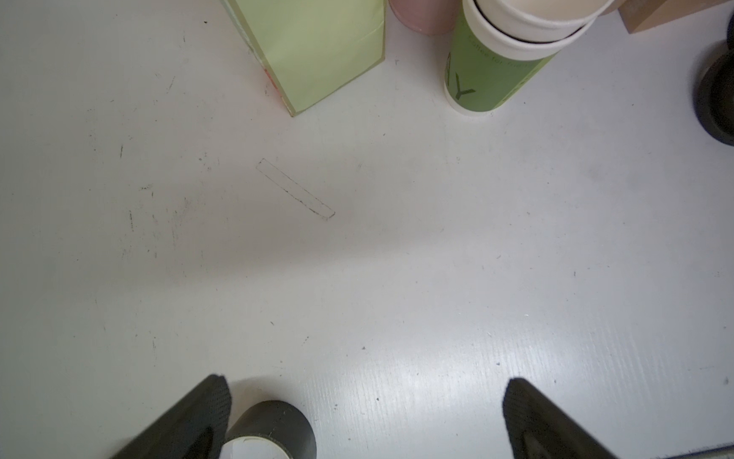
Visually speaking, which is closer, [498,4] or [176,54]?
[498,4]

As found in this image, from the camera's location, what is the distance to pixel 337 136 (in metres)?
0.284

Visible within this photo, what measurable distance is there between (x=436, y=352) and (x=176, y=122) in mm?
334

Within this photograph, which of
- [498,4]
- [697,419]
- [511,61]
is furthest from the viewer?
[697,419]

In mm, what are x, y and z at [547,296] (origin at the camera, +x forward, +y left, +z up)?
(264, -169, -59)

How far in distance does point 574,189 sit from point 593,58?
0.421ft

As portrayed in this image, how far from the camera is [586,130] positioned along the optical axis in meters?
0.279

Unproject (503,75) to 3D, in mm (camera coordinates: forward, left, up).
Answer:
(207, -100, 105)

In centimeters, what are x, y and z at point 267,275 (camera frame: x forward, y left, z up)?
(27.2, 9.6, -4.2)

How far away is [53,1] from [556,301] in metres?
0.593

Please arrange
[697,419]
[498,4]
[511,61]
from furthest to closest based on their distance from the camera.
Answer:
[697,419], [511,61], [498,4]

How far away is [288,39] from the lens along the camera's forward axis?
0.662ft

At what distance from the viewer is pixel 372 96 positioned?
0.288 m

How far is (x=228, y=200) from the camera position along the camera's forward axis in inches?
11.05

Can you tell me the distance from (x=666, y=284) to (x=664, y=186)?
8.7 centimetres

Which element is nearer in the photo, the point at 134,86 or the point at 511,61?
the point at 511,61

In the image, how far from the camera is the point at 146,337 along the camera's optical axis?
26.9cm

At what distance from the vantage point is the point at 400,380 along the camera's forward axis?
10.23 inches

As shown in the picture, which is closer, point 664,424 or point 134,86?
point 664,424

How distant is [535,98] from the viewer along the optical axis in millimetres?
283

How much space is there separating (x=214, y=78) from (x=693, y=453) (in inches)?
21.99

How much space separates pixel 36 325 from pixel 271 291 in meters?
0.231

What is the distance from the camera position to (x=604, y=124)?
27.9cm
